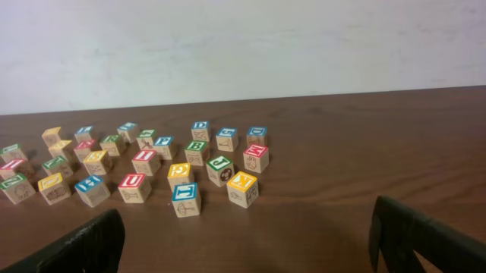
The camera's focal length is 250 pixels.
Are my finger tips less than 900 millimeters off from the yellow block at 51,180? (yes/no) -> yes
how far sideways is the green-faced cube at 220,166 from the tool tip -> 30 millimeters left
Tool tip moves 500 millimeters along its heading. Still short of the green-faced cube at 220,166 afterwards? (yes/no) -> no
